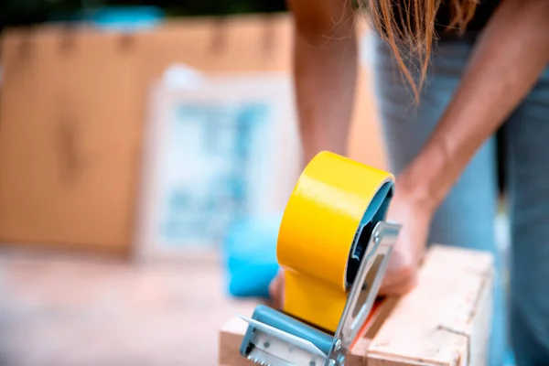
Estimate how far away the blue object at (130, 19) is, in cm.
238.1
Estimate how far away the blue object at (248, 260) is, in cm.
109.2
